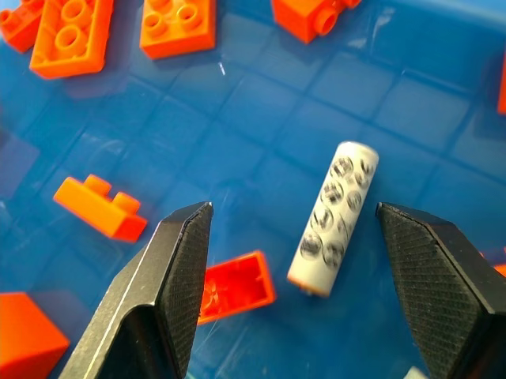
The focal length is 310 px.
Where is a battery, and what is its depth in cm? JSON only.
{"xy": [332, 217], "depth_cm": 9.8}
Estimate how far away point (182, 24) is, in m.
0.135
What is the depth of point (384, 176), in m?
0.110
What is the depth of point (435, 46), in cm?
11.6
